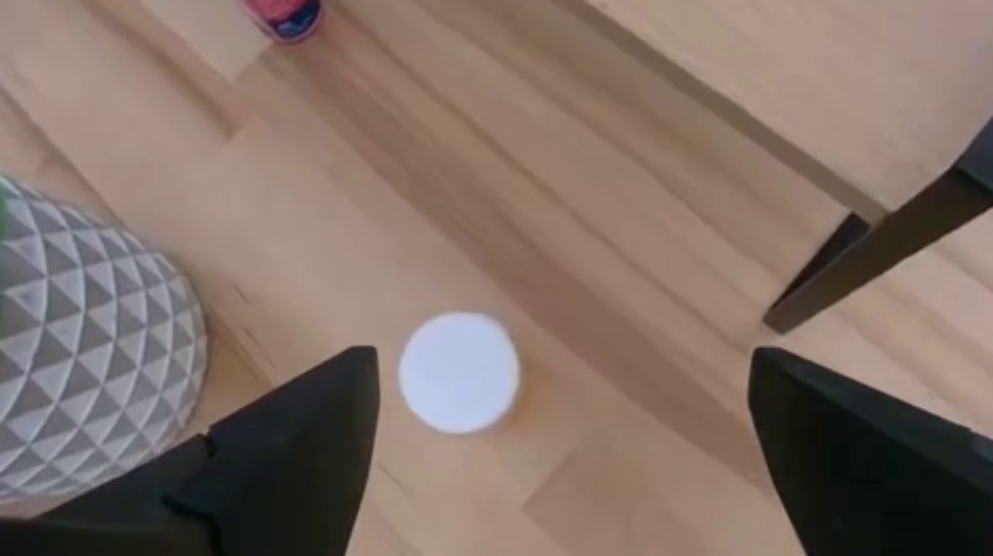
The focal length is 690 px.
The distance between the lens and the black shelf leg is 14cm.
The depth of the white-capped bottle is 25cm.
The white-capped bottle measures 5cm across.
